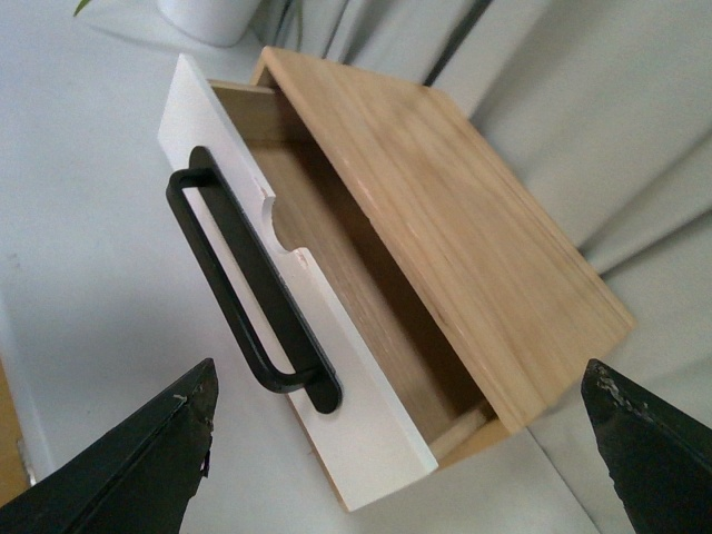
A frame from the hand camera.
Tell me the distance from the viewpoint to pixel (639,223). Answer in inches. 16.3
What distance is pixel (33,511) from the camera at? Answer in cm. 6.1
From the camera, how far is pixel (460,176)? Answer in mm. 418
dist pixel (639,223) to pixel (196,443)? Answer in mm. 448
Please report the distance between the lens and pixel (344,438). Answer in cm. 25.3
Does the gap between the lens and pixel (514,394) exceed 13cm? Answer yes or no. Yes.
